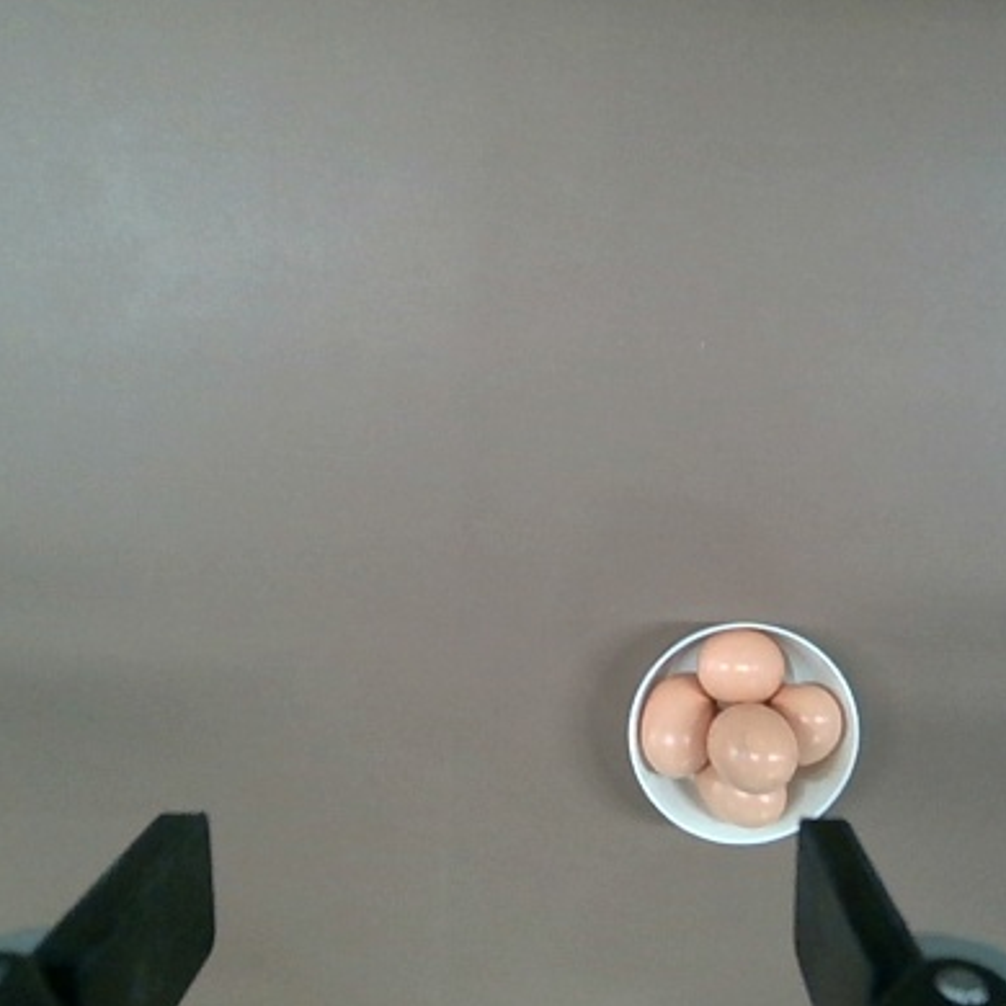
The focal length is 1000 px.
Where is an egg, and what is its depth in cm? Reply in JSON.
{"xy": [679, 710], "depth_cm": 51.6}
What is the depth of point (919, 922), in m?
0.571
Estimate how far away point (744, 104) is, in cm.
52.4
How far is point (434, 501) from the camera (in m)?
0.552
